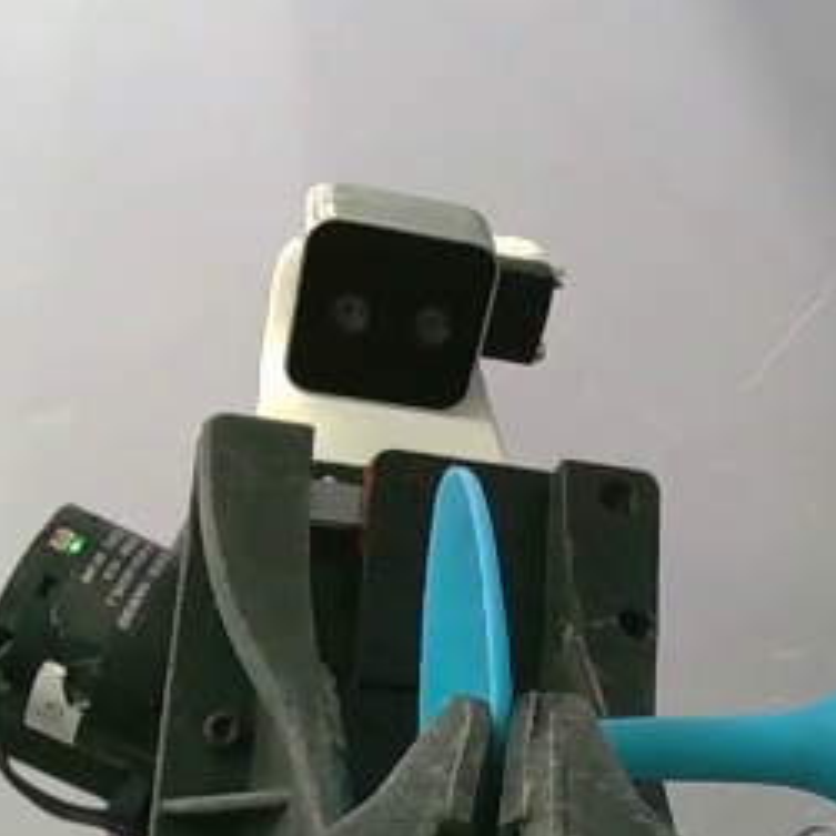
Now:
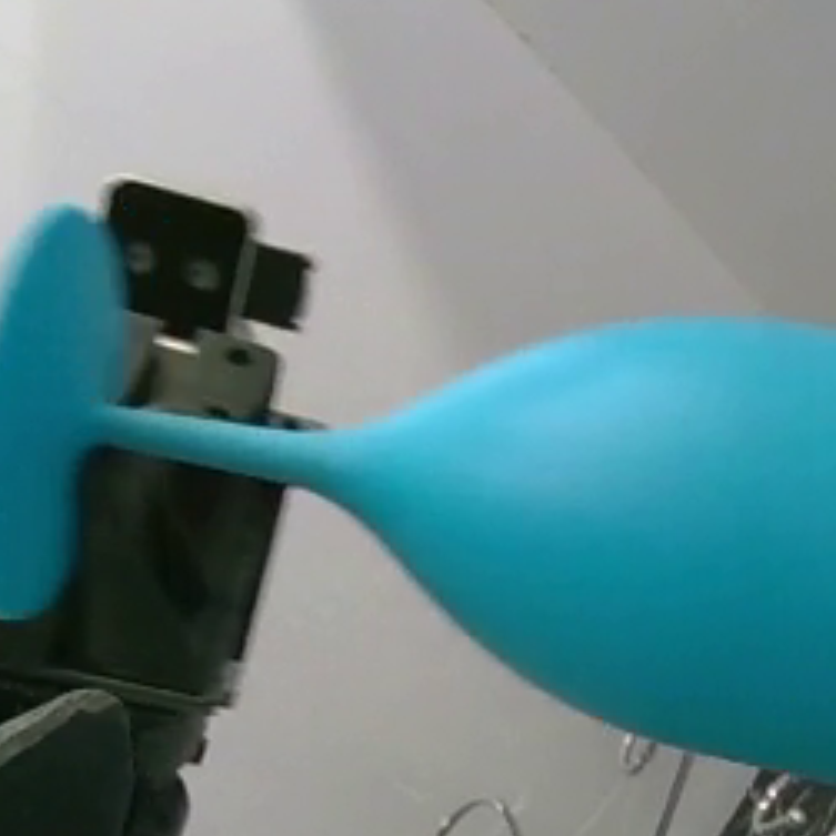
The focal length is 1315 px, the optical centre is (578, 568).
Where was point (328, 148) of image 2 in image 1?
out of view
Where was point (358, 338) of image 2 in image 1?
[675, 144]
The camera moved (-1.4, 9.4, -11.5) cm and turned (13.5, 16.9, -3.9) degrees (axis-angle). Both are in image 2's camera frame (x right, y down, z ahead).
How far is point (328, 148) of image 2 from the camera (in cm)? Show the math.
In image 1: out of view, so can't triangulate
Depth ≈ 92.0 cm
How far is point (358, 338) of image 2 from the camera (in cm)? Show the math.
In image 1: (675, 144)
Lens distortion: small
With the camera's turn undone = (675, 144) rotated by (-13.5, -16.9, 3.9) degrees = (303, 459)
Parallax in y = 459 - 338 = 121 px
Pixels from centre = 459 - 568 = -109 px
Depth = (focal length × move down - pixels from centre × move ahead) / parallax = (1315 × 9.4 - (-109) × (-11.5)) / 121 = (12361 - 1253.5) / 121 = 11107.5 / 121 = 91.8 cm
